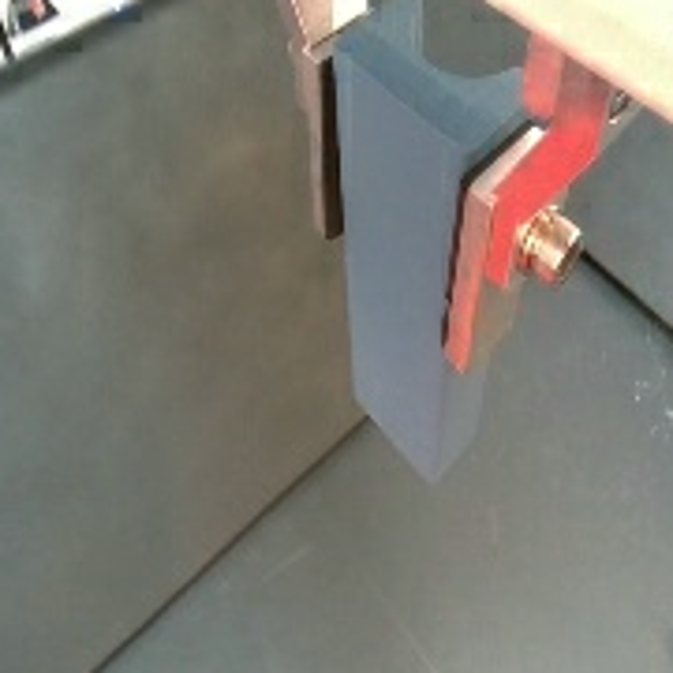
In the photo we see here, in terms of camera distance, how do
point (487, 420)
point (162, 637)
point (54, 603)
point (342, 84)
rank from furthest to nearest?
point (487, 420) → point (162, 637) → point (54, 603) → point (342, 84)

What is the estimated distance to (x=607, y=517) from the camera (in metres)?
0.340

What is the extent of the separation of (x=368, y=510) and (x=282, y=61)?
0.667ft

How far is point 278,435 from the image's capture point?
0.349 meters

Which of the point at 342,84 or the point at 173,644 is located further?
the point at 173,644

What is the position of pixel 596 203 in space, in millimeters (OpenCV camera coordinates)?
(195, -75, 432)

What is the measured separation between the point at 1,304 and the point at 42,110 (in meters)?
0.073

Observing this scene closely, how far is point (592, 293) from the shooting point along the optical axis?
42.7 cm

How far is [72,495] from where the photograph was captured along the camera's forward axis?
11.86 inches

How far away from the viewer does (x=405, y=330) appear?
6.40 inches

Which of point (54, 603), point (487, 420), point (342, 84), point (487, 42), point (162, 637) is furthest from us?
point (487, 42)

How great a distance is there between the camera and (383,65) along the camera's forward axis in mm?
122

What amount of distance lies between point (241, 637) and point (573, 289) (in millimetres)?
296

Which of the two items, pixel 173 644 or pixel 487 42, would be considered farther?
pixel 487 42

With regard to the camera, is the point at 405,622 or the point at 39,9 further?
the point at 39,9

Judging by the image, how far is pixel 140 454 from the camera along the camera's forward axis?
0.315 meters

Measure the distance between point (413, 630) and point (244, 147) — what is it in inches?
8.75

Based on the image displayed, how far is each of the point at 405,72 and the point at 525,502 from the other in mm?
274

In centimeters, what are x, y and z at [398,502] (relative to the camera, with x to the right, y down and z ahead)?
(3.8, 7.6, 35.2)

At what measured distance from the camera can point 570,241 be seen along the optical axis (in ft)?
0.346

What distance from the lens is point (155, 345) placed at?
1.041ft

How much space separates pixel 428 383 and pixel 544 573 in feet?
0.675

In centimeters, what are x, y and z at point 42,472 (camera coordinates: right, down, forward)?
(-14.5, 5.1, 29.5)
